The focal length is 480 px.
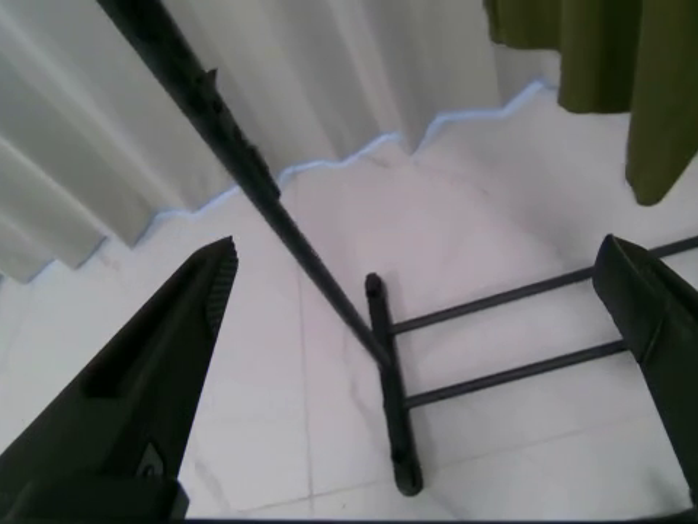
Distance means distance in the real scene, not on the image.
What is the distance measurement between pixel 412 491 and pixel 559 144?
768mm

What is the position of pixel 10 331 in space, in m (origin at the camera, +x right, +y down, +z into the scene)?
(-0.897, 0.184, 1.304)

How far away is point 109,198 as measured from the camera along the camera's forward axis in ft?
4.163

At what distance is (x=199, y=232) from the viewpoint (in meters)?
1.273

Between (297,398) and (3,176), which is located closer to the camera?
(297,398)

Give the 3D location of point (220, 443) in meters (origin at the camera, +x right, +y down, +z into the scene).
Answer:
(-0.237, 0.337, 0.891)

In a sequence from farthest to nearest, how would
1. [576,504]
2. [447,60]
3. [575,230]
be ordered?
[447,60], [575,230], [576,504]

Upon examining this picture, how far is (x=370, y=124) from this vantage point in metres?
1.184

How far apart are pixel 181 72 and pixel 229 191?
0.920 metres

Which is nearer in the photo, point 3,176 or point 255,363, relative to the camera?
point 255,363

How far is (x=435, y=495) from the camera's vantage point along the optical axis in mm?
710

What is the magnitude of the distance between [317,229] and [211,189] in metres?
0.363

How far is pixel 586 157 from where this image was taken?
961 millimetres

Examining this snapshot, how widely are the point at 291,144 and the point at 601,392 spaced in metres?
0.903

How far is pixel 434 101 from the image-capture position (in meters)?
1.148

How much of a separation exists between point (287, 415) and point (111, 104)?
2.608ft

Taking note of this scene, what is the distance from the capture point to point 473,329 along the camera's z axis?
2.754 ft

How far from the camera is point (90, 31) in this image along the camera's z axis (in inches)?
37.46

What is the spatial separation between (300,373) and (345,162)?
22.57 inches

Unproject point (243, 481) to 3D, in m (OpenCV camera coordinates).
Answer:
(-0.182, 0.381, 0.830)

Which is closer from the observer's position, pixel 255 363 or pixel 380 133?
pixel 255 363

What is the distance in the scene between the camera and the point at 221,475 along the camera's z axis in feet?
2.794

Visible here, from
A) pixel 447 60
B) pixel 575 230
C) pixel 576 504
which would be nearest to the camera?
pixel 576 504
